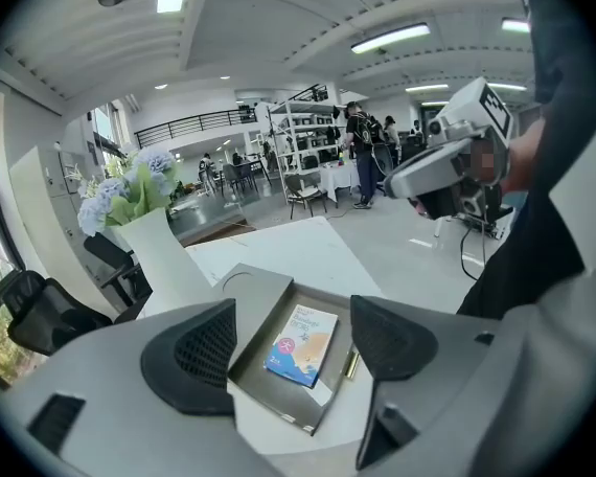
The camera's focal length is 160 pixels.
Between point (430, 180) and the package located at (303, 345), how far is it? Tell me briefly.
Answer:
0.285m or so.
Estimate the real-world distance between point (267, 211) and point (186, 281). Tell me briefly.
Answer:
Looks like 2.880m.
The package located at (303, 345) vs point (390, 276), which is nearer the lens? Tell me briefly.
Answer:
Should be the package located at (303, 345).
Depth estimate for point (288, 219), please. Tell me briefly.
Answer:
Estimated at 2.597m.
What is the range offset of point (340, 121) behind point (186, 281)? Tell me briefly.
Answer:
Point (340, 121) is farther by 2.781m.
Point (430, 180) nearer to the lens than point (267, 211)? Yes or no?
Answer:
yes
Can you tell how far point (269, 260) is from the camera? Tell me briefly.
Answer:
0.516m or so.
